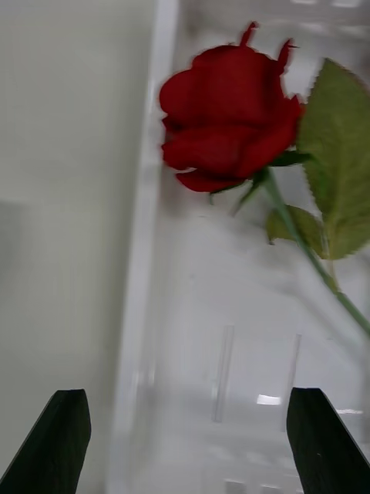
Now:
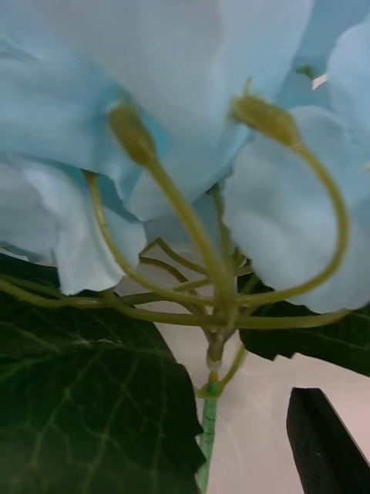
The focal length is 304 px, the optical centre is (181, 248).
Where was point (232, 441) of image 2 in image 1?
out of view
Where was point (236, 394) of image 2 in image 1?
out of view
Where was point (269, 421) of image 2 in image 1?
out of view
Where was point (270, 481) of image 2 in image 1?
out of view
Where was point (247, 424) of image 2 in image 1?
out of view
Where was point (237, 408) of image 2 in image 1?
out of view
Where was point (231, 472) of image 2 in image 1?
out of view
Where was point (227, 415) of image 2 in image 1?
out of view
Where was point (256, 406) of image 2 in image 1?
out of view
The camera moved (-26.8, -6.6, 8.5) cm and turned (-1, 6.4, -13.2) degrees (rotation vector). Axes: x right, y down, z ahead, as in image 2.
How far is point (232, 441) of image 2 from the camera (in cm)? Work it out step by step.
Same point in image 1: out of view, so can't triangulate
Estimated depth ≈ 12.7 cm
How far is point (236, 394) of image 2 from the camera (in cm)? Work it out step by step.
Same point in image 1: out of view, so can't triangulate
Estimated depth ≈ 12.5 cm
